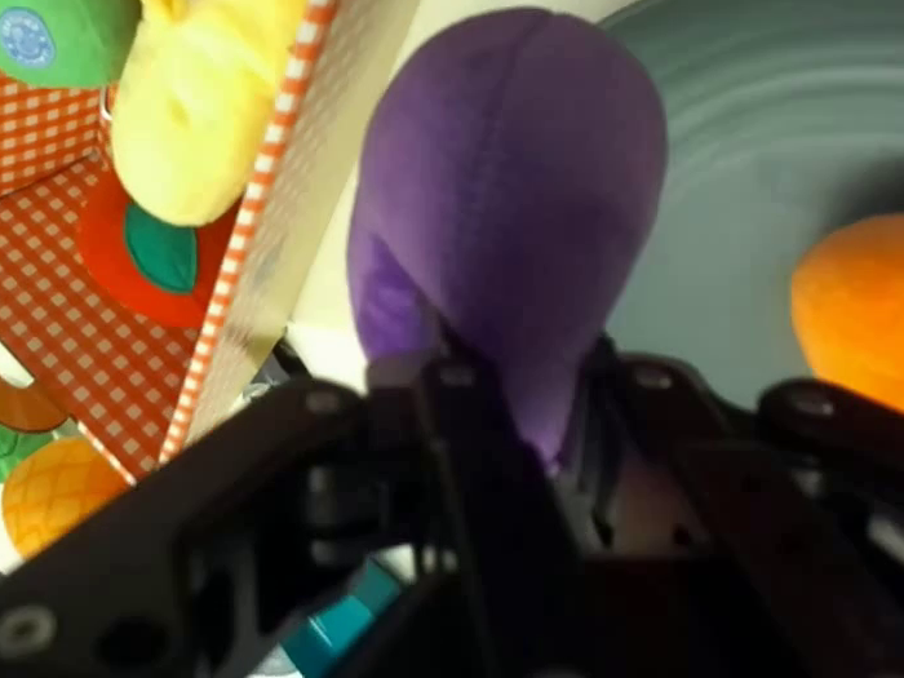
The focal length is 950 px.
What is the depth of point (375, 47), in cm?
28.3
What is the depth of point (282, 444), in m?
0.111
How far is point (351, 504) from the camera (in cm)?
12.1
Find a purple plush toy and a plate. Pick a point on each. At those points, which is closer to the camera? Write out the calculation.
Purple plush toy: pixel (514, 150), depth: about 14.1 cm
Plate: pixel (893, 82), depth: about 21.3 cm
Comparison: 14.1 < 21.3
Answer: purple plush toy
